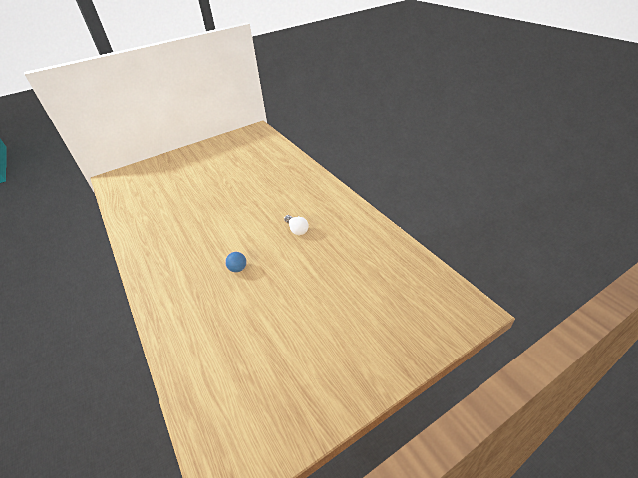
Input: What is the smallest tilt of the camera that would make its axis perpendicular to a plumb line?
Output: 43°
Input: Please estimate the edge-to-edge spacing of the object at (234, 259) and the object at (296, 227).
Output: 4 inches
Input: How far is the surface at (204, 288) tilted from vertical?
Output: 90°
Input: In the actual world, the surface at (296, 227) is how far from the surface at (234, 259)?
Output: 6 inches
